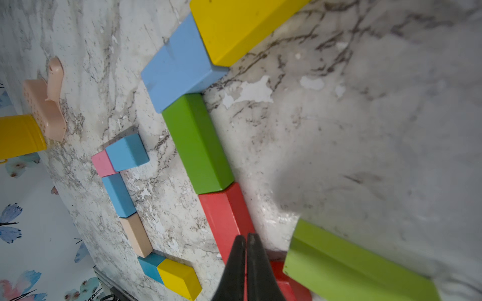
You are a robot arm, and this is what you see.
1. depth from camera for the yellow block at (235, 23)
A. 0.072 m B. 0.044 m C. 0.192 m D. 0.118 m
A. 0.072 m
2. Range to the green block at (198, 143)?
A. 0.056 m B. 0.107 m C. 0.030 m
B. 0.107 m
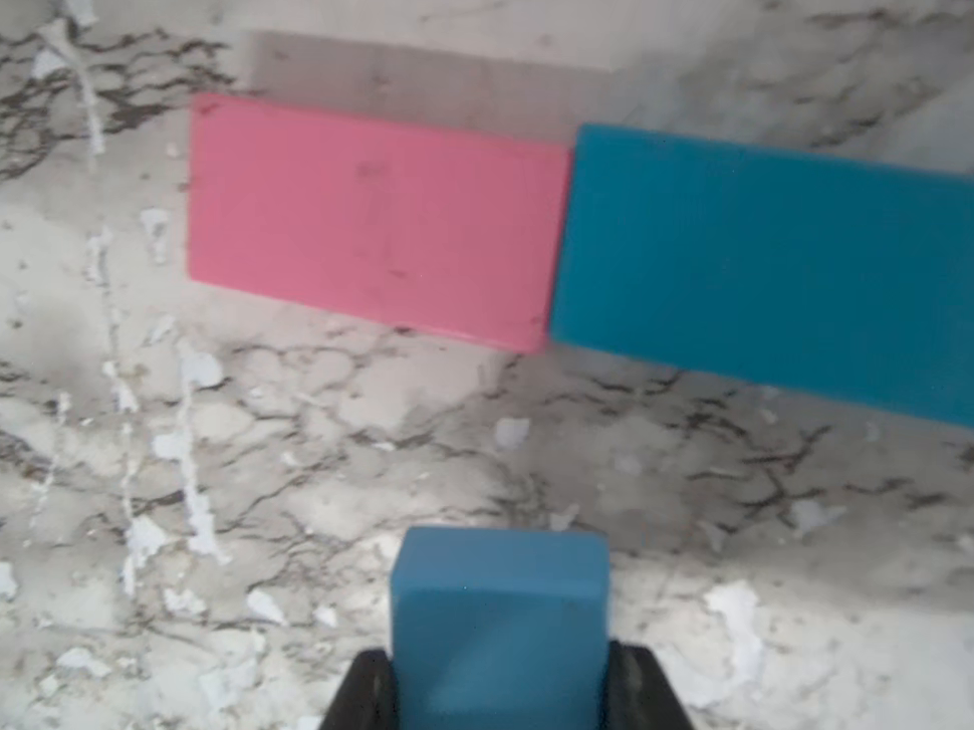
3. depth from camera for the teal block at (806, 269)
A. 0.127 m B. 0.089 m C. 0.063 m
B. 0.089 m
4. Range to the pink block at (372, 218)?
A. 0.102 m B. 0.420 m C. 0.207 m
A. 0.102 m
